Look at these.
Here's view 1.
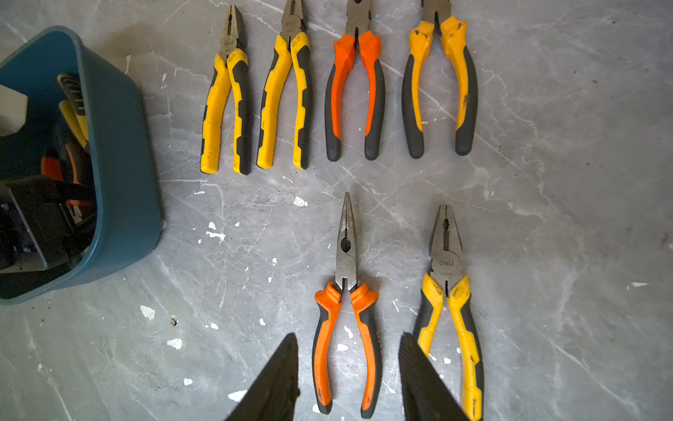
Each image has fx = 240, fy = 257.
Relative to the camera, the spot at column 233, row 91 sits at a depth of 9.5 inches.
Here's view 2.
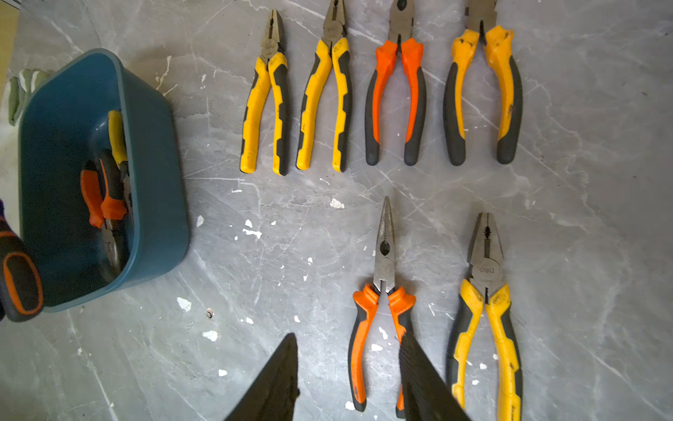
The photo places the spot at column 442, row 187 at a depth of 8.4 inches.
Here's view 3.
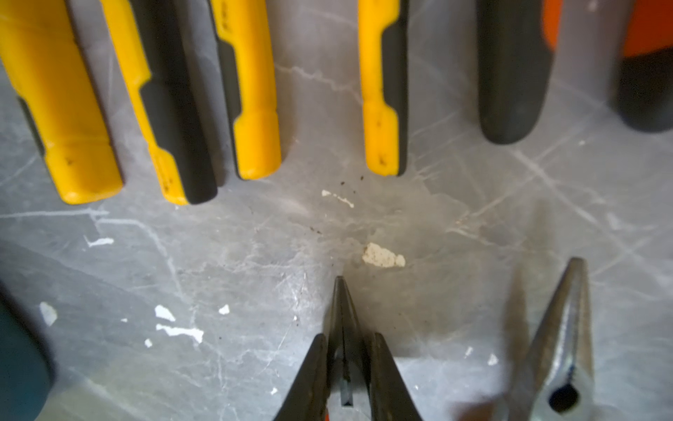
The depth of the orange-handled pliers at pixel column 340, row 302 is 3.4 inches.
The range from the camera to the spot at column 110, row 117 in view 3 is 3.3 inches.
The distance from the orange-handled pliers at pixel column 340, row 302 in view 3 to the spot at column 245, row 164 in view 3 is 2.2 inches.
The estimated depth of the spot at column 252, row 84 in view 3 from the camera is 2.5 inches.
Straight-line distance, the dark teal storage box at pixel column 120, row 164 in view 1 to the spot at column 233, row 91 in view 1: 4.9 inches.
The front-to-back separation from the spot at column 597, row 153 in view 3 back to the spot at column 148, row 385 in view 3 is 2.0 inches.
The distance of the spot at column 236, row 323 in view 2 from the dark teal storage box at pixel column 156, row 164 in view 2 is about 7.0 inches.
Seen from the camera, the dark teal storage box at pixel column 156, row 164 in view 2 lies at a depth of 9.7 inches.
